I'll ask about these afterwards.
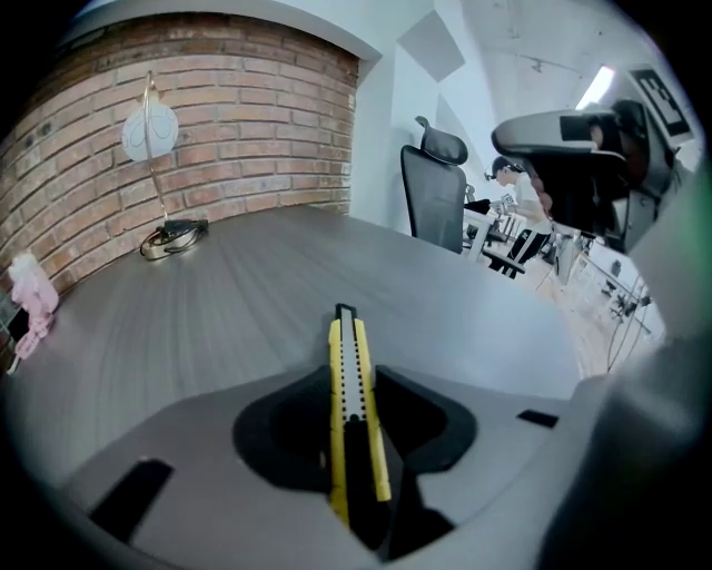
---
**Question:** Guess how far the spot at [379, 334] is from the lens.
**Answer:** around 140 mm

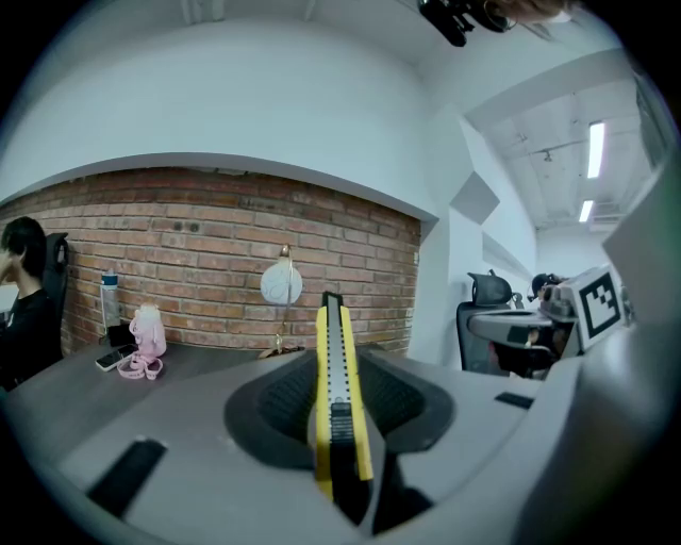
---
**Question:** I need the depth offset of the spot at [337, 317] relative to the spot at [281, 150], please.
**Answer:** around -302 mm

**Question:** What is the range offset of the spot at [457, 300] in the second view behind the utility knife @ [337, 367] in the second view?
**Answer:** around 597 mm

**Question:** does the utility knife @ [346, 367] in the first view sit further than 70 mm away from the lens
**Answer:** yes

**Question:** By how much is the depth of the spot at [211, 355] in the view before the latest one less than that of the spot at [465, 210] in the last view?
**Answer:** 612 mm

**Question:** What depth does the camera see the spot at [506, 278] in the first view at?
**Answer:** around 237 mm

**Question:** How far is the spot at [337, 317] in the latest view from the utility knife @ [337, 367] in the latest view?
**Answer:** around 39 mm

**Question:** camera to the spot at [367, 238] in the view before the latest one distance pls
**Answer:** around 326 mm

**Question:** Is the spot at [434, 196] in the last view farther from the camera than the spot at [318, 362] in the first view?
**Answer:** yes

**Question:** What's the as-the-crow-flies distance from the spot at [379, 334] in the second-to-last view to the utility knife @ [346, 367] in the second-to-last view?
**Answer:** around 46 mm

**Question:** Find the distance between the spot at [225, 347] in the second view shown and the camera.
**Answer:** around 494 mm

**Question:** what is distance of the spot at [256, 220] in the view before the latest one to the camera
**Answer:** around 404 mm

